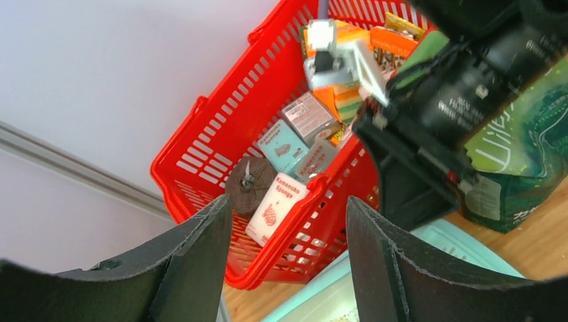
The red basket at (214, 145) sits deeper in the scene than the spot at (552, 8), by 0.432 m.
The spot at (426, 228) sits 0.399 m from the camera.
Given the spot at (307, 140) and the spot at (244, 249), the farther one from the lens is the spot at (307, 140).
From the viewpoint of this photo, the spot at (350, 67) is 0.239 m away.
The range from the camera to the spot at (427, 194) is 0.251 m.
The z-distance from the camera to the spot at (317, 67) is 0.243 m.
